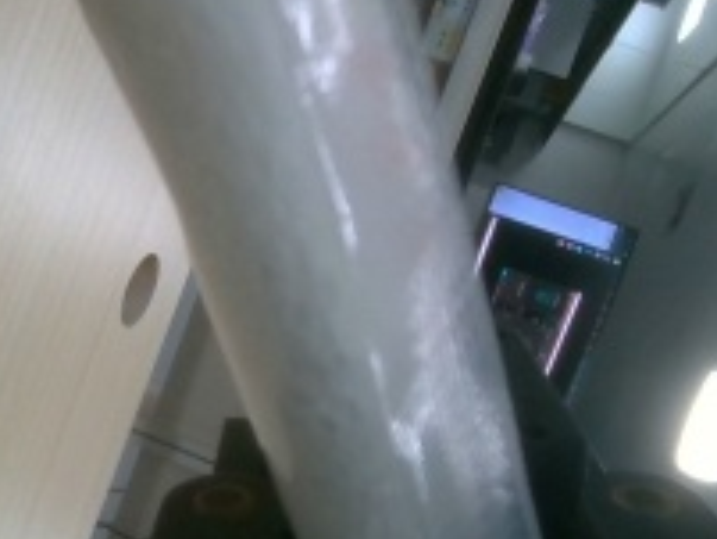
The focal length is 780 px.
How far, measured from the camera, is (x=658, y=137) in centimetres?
443.5

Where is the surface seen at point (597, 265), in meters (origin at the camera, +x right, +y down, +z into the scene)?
(0.921, -0.009, 3.068)

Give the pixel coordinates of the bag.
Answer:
(347, 287)

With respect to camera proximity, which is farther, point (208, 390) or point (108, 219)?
point (208, 390)

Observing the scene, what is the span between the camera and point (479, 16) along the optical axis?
1.735 m

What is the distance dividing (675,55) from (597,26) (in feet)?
3.095

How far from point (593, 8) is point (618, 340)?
5.679 feet

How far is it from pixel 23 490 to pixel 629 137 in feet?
14.674

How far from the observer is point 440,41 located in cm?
179.2

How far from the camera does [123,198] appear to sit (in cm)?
41.8

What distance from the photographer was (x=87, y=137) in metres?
0.359

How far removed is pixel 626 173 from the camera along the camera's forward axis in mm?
4459

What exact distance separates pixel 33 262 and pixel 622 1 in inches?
149.16

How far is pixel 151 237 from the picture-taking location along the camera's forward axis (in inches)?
18.83

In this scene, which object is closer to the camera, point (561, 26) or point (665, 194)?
point (561, 26)

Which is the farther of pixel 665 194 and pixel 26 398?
pixel 665 194

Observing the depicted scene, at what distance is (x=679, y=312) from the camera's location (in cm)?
408.9

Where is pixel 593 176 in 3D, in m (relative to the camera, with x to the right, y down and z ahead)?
(1.315, -0.514, 4.485)
